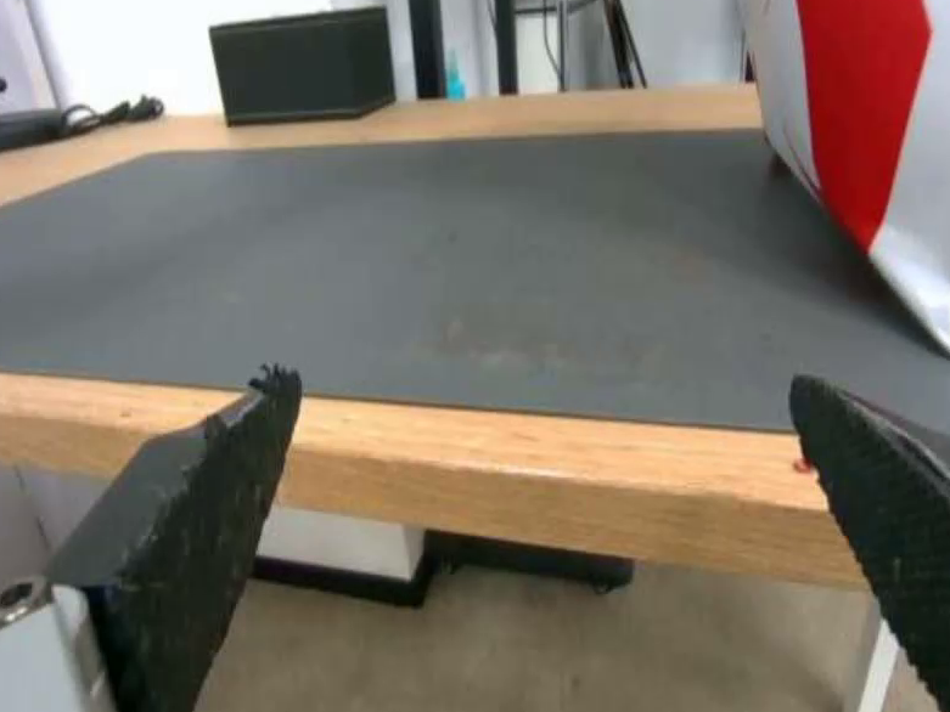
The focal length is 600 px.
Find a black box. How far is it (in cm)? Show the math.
Position in the image: (322, 66)
Endpoints: (219, 78), (391, 59)
Size in pixels = √((391 − 219)² + (78 − 59)²) = 173 px
Physical size ≈ 22.4 cm
Distance = focal length × physical size / size in pixels = 600 × 22.4 / 173 = 77.7 cm
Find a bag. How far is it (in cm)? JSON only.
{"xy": [918, 75], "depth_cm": 20.7}
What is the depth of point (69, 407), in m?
0.281
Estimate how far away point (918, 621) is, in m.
0.088
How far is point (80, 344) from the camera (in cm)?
33.0
